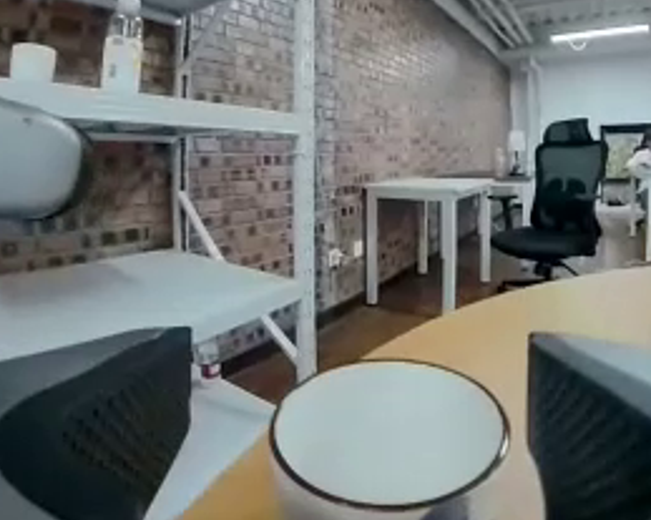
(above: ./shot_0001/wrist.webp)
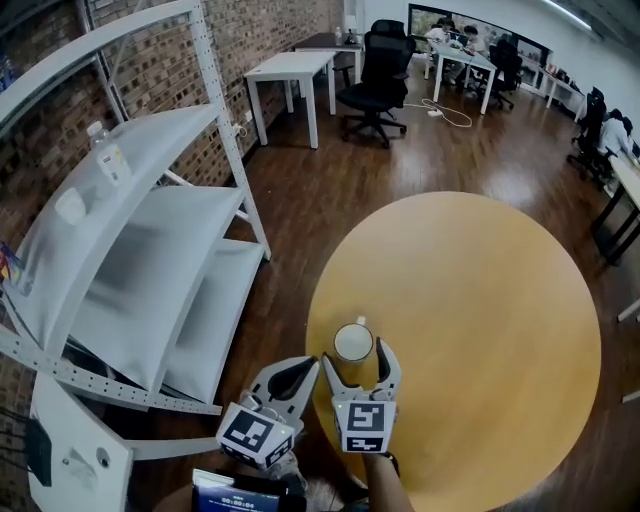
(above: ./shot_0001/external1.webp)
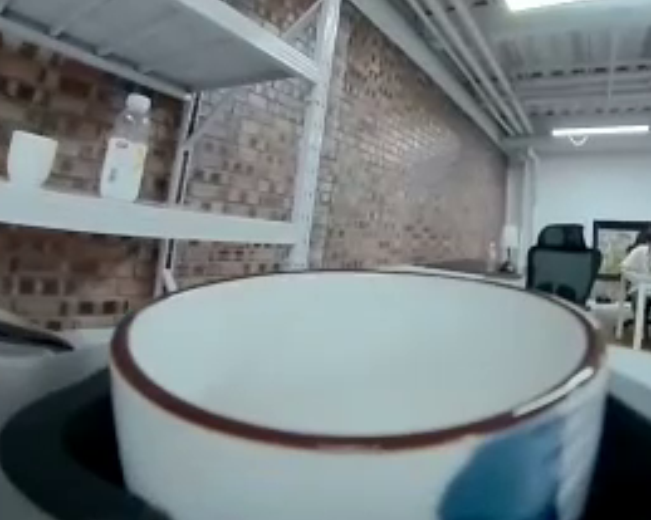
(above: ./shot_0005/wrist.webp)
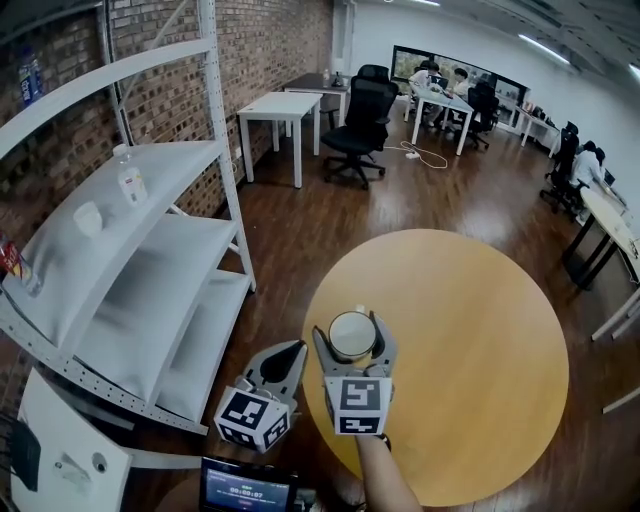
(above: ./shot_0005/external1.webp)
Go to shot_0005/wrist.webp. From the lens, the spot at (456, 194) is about 3.34m away.
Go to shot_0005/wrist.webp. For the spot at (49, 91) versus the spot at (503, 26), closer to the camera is the spot at (49, 91).
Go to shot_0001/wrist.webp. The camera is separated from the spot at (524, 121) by 4.21m.
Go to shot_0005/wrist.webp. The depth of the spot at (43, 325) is 1.02m.
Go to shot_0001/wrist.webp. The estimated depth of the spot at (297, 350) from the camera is 1.03m.
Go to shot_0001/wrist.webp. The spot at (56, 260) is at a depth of 1.03m.
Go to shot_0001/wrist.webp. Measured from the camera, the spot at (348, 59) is 1.82m away.
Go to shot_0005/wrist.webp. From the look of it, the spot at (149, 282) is 1.28m from the camera.
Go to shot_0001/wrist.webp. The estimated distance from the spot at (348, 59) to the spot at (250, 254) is 1.15m.
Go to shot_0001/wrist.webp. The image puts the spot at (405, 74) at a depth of 2.30m.
